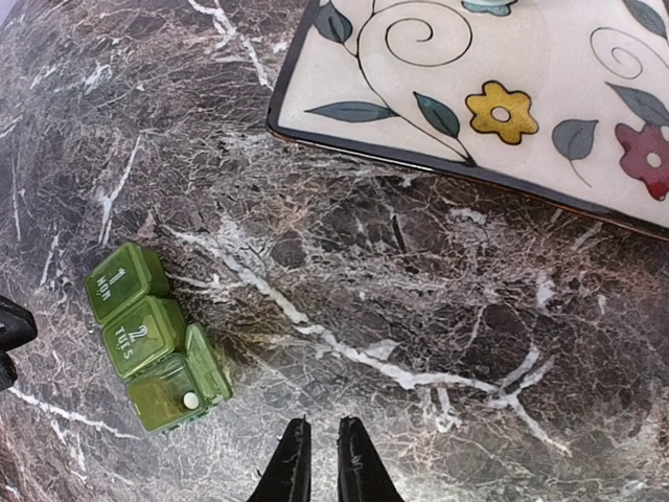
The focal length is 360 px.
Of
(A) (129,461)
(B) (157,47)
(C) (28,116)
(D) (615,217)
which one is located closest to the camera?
(D) (615,217)

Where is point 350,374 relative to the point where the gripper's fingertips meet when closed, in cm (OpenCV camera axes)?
(1.1, 0.0, 5.3)

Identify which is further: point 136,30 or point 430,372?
point 136,30

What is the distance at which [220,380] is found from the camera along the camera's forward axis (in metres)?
0.107

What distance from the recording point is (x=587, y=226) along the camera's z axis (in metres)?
0.131

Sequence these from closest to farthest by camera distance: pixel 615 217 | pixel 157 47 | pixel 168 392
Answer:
pixel 615 217
pixel 168 392
pixel 157 47

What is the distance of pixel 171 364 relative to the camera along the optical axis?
0.144 meters

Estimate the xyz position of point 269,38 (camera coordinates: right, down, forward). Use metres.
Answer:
(-0.032, -0.124, 0.182)

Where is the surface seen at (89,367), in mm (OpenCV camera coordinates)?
(-144, 71, 180)

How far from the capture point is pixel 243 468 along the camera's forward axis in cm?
15.1

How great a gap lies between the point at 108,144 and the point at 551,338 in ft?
0.890

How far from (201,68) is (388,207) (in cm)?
14.3

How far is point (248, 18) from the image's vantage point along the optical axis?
0.189 m

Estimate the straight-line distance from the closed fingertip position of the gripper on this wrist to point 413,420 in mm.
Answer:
61

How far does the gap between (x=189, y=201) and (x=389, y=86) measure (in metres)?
0.114

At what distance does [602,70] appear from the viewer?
0.417 feet

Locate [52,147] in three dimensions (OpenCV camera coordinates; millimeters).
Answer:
(-213, -81, 217)

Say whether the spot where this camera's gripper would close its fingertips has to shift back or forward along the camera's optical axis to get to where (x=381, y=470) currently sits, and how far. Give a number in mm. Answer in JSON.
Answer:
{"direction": "back", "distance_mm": 27}

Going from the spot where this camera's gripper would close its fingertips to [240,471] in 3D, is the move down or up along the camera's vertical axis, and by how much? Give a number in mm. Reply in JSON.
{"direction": "down", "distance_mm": 56}

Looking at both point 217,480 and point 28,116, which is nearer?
point 217,480

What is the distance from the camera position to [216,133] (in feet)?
0.587

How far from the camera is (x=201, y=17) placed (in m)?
0.199

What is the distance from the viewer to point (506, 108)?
0.137 m

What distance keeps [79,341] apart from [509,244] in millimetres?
244

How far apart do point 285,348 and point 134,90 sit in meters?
0.194

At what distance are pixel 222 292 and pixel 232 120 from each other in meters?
0.090

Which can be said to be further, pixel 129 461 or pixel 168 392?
pixel 129 461
